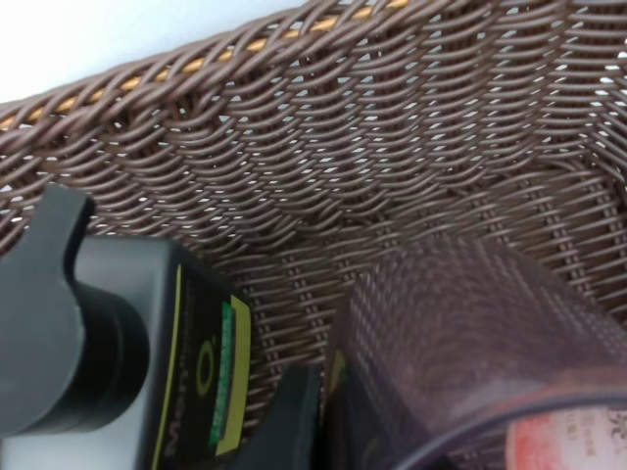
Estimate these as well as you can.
<question>Depth reading at the surface at x=290, y=49? Tell me briefly.</question>
<answer>Roughly 17.4 cm.</answer>
<question>Depth reading at the dark green pump bottle @ x=168, y=362? Tell me briefly.</question>
<answer>Roughly 14.3 cm.</answer>
<question>Depth reading at the surface at x=533, y=116? Tell me briefly.</question>
<answer>Roughly 22.1 cm.</answer>
<question>Depth reading at the surface at x=45, y=222? Tell me briefly.</question>
<answer>Roughly 11.4 cm.</answer>
<question>Depth reading at the surface at x=372, y=168? Tell me briefly.</question>
<answer>Roughly 22.8 cm.</answer>
